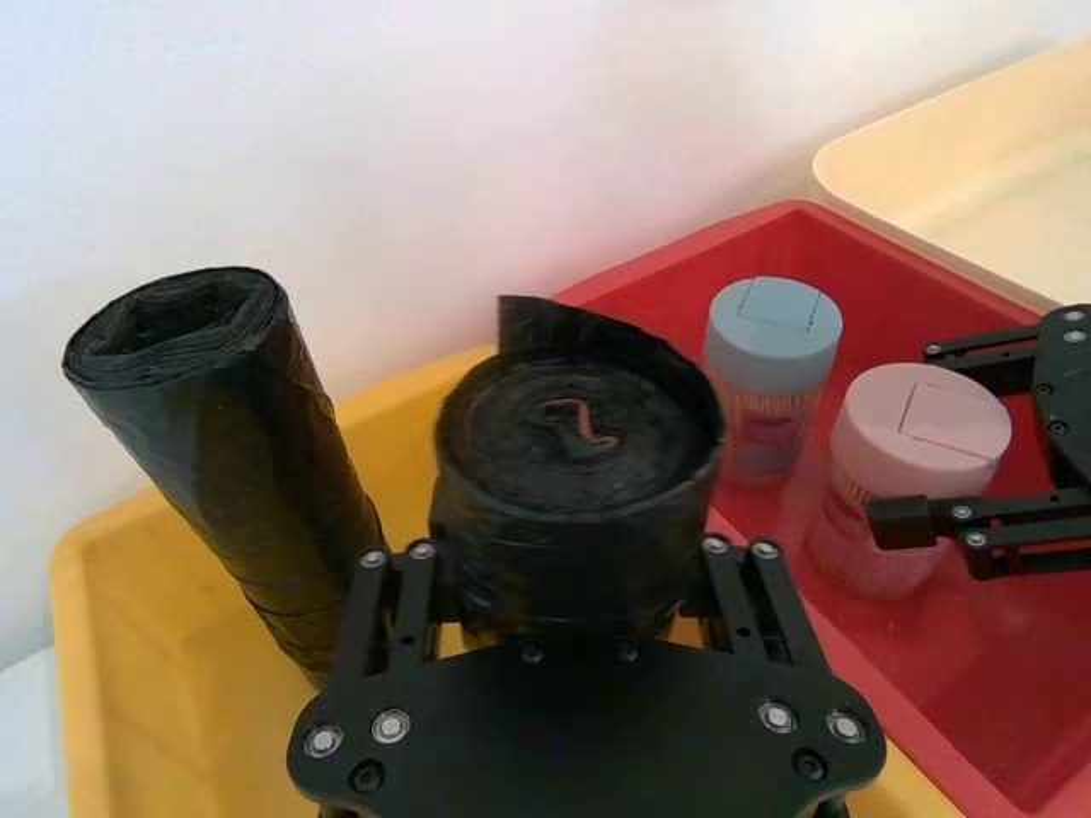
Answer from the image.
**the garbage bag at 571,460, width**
49 millimeters.

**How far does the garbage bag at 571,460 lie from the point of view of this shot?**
116 millimeters.

